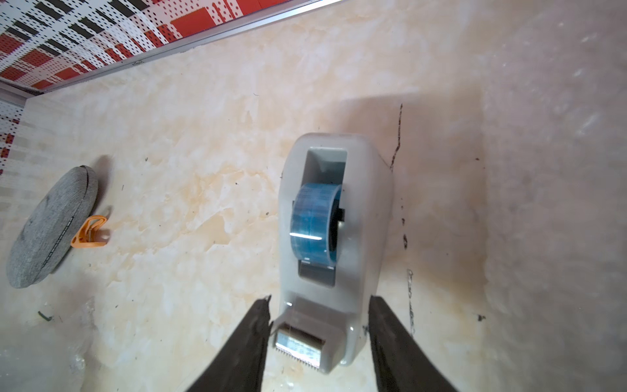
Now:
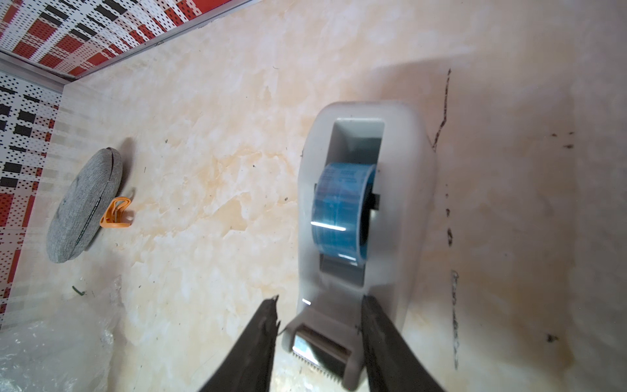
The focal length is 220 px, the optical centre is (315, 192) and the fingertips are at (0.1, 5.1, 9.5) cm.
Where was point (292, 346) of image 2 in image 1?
[275, 343]
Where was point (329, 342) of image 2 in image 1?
[306, 336]
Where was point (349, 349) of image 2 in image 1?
[324, 339]
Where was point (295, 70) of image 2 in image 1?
[273, 98]
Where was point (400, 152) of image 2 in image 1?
[359, 175]
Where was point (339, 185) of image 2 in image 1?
[312, 202]
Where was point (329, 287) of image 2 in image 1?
[306, 289]
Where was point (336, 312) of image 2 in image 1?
[312, 310]
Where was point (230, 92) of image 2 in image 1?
[212, 114]
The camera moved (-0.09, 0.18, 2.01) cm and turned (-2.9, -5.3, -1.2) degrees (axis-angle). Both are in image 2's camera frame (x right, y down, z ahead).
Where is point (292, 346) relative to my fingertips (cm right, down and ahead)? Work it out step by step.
In image 1: (275, 343)
Lens distortion: small
Corrected for the turn = (275, 343) rotated by (2.9, 5.3, 1.2) degrees = (294, 325)
Parallax in y = 325 - 346 = -21 px
Pixels from centre = 325 - 192 = 133 px
Depth = (focal length * move down - pixels from centre * move ahead) / parallax = (220 * 0.18 - 133 * 2.01) / (-21) = (39.6 - 267.33) / (-21) = -227.73 / (-21) = 10.8 cm
Right of the camera ≈ -1.1 cm
Down from the camera ≈ 7.1 cm
Offset = (right, down, depth) - fingertips = (-1.1, 7.1, 10.8) - (0.1, 5.1, 9.5) = (-1.2, 2.0, 1.3) cm
Between the fingers? no
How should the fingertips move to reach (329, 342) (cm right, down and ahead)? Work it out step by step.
In image 1: (306, 336)
Lens distortion: small, but non-square pixels can throw off triangulation
Estimated depth ≈ 9.5 cm
Right of the camera ≈ 0.6 cm
Down from the camera ≈ 6.1 cm
Offset = (right, down, depth) - fingertips = (0.6, 6.1, 9.5) - (0.1, 5.1, 9.5) = (0.5, 1.0, 0.0) cm
Between the fingers? yes
